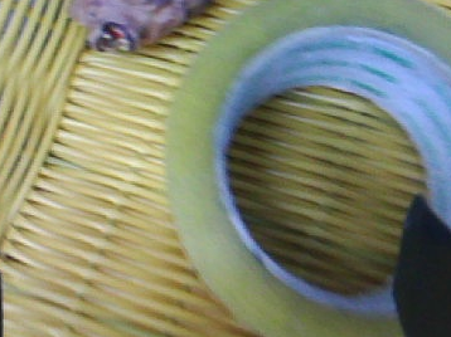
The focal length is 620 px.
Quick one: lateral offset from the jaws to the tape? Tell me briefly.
Roughly 5.6 centimeters right.
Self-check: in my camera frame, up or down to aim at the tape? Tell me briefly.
In the picture, up.
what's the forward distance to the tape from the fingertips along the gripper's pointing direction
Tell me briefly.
9.0 centimeters.
